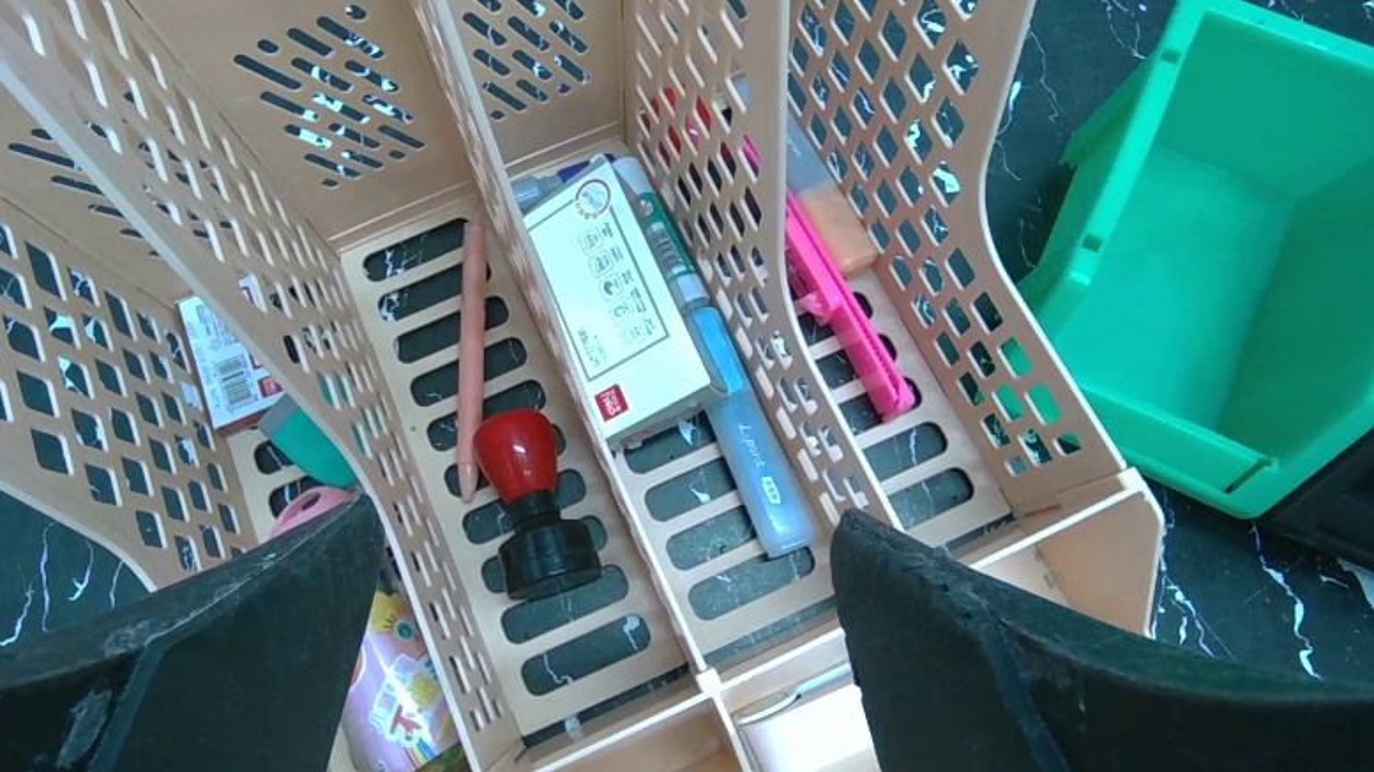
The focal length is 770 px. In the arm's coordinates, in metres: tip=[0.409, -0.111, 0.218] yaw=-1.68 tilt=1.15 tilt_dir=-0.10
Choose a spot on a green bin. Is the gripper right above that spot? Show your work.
Green bin: pixel (1200, 283)
Going straight down, the gripper lands at: (618, 588)
Offset right in the picture ≈ 0.280 m
Offset up in the picture ≈ 0.141 m
Picture right, in the arm's axes = (cos(yaw), sin(yaw)) = (cos(-1.68), sin(-1.68)) = (-0.109, -0.994)
Picture up, in the arm's axes = (-sin(yaw), cos(yaw)) = (0.994, -0.109)
Move = offset right · picture right + offset up · picture up = 0.280 · (-0.109, -0.994) + 0.141 · (0.994, -0.109) = (0.110, -0.294) m
New position = tip + move = (0.409, -0.111) + (0.110, -0.294) = (0.519, -0.405) m
Distance to move = √(0.110² + (-0.294)²) = 0.314 m
Lined up (within 0.02 m)? 0.314 ≥ 0.02, so no
